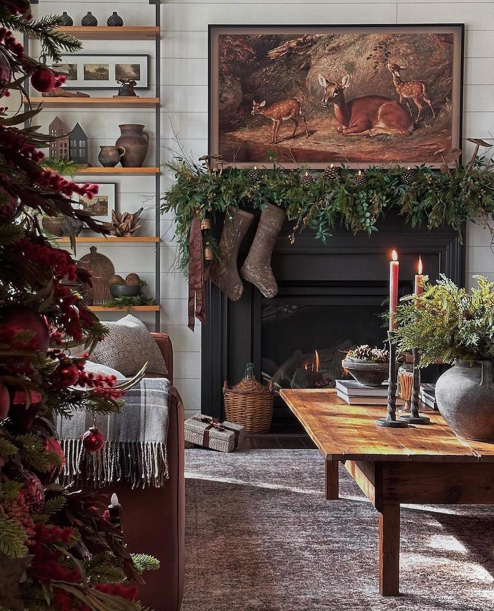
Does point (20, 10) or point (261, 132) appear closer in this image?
point (20, 10)

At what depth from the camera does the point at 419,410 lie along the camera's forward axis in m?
2.69

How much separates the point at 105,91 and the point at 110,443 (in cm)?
354

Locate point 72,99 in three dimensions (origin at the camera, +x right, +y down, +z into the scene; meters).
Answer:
(-1.10, -1.30, 4.55)

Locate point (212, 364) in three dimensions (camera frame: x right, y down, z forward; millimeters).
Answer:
(-224, 387, 4707)

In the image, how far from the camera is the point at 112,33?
182 inches

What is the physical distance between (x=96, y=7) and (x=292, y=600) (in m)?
4.01

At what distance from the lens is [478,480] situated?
6.86ft

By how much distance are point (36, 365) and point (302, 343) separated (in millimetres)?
4152

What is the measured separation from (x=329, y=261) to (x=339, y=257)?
0.23 feet

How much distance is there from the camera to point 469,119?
4.78 metres

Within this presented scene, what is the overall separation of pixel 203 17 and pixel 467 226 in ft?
7.30

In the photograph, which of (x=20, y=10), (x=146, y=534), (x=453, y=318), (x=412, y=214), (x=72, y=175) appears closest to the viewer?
(x=20, y=10)

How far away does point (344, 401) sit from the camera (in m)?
2.88

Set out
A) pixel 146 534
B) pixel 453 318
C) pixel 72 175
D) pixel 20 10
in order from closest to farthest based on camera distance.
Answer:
pixel 20 10 → pixel 146 534 → pixel 453 318 → pixel 72 175

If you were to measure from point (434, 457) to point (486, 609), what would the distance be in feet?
1.54

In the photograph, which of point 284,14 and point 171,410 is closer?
point 171,410

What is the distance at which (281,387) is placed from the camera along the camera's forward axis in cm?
482

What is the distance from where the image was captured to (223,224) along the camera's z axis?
458cm

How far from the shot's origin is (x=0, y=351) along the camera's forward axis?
2.36ft

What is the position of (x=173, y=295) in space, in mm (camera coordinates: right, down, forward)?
(-491, -69, 4793)

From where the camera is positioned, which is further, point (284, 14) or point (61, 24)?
point (284, 14)

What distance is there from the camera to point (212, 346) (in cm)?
470
